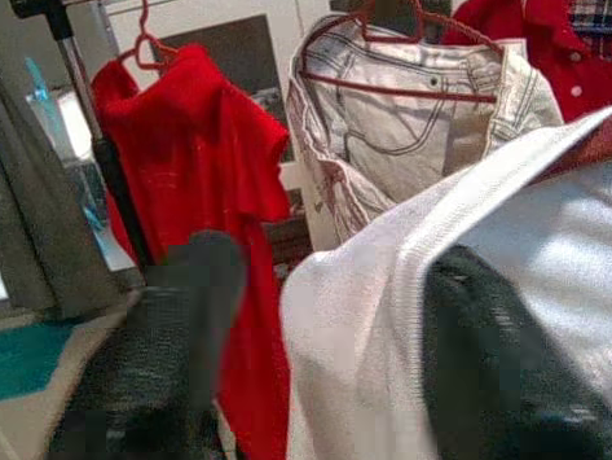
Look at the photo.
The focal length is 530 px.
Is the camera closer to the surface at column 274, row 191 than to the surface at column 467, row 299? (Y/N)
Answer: N
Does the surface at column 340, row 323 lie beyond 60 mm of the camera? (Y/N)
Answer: Y
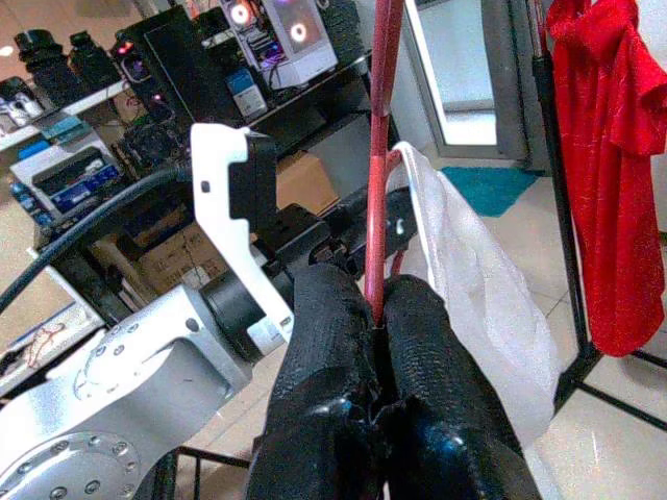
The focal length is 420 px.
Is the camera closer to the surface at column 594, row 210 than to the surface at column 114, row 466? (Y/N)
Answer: N
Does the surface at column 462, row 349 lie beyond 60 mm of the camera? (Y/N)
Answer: Y
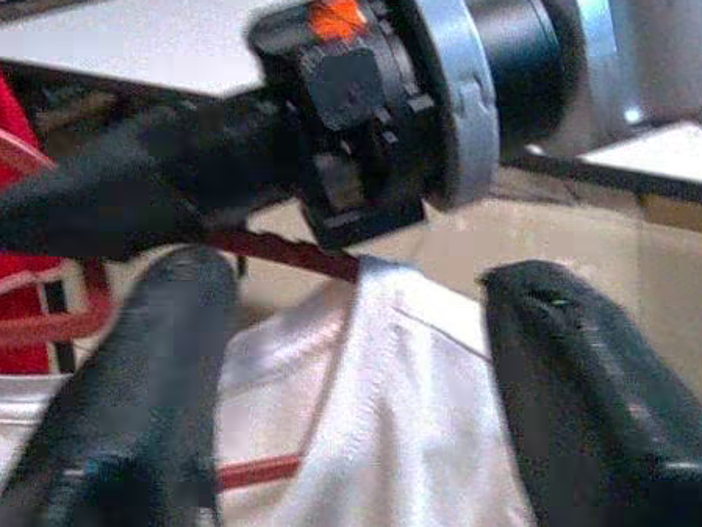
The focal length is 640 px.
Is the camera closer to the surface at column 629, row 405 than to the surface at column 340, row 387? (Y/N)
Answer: Y
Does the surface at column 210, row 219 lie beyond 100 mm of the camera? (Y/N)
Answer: Y
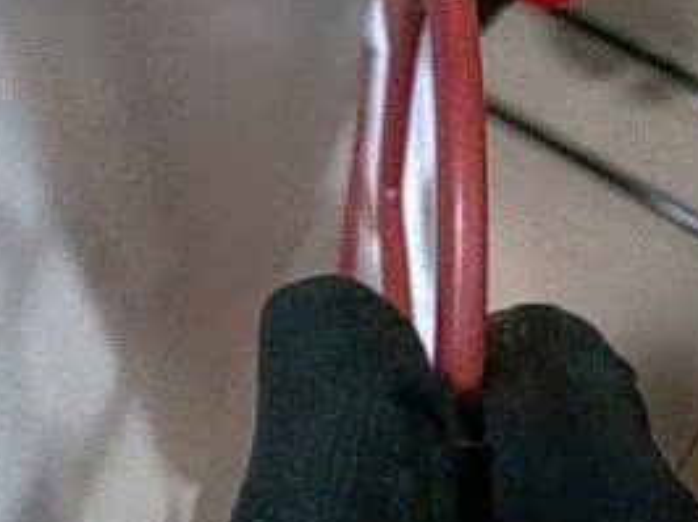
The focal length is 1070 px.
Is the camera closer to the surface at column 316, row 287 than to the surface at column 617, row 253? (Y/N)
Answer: Y
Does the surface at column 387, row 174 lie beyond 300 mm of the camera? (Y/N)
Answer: N
